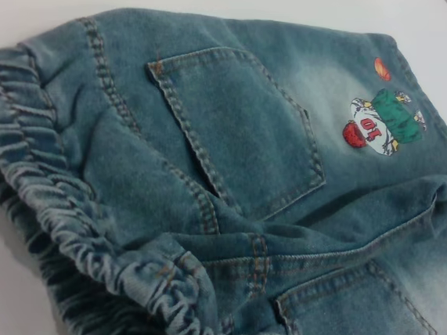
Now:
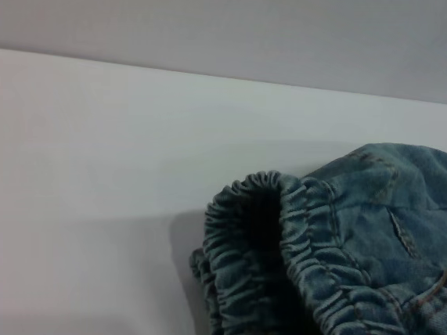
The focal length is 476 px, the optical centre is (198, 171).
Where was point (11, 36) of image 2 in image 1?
out of view
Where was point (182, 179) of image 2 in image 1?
out of view
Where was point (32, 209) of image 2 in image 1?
out of view
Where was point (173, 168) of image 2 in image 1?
out of view
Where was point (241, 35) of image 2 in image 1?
out of view
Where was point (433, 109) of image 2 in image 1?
out of view
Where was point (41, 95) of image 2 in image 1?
out of view
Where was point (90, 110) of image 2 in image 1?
out of view
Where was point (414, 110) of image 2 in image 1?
out of view
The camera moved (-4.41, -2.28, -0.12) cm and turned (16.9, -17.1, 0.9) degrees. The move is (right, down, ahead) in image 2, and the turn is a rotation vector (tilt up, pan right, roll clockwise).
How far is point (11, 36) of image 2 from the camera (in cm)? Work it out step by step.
Match in image 1: out of view, so can't triangulate
Depth ≈ 31.7 cm
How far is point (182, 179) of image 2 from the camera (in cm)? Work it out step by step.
Match in image 1: out of view, so can't triangulate
Depth ≈ 29.9 cm
